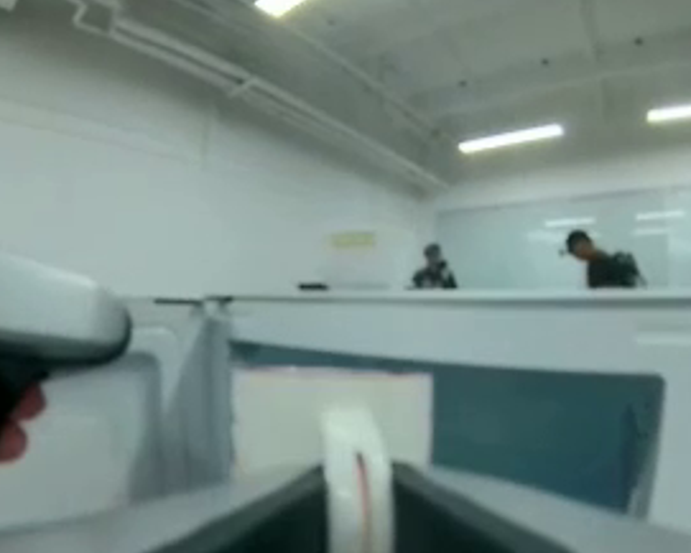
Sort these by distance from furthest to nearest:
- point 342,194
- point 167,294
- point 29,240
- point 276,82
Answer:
1. point 342,194
2. point 276,82
3. point 167,294
4. point 29,240

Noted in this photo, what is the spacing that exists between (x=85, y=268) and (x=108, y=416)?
299.4 centimetres

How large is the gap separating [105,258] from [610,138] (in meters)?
5.822

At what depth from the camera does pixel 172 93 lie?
312.6 centimetres

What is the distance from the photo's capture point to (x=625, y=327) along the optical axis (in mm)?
139

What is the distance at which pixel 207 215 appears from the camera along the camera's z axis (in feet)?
11.051

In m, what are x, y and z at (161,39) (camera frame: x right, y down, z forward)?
(-1.354, -1.737, 2.423)

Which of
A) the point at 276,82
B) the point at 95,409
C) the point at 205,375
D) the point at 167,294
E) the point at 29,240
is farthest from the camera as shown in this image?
the point at 276,82

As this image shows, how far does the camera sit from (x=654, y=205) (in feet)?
12.834

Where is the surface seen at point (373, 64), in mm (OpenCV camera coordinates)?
(323, -2530, 4248)

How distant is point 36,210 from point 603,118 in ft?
20.134

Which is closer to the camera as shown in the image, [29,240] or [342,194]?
[29,240]

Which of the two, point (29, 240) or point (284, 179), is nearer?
point (29, 240)

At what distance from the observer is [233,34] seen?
3.289m

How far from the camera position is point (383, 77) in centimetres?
449.6

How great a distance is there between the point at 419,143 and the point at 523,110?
1.566 metres

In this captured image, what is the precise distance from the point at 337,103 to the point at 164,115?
2.019 meters

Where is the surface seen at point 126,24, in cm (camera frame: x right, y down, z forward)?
(-152.1, -173.9, 218.3)

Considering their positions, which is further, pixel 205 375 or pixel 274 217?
pixel 274 217

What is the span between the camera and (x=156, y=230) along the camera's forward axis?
3.027 metres

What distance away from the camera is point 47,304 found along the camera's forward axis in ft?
0.348

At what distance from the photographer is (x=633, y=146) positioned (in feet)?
13.426

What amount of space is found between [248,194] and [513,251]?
12.059ft
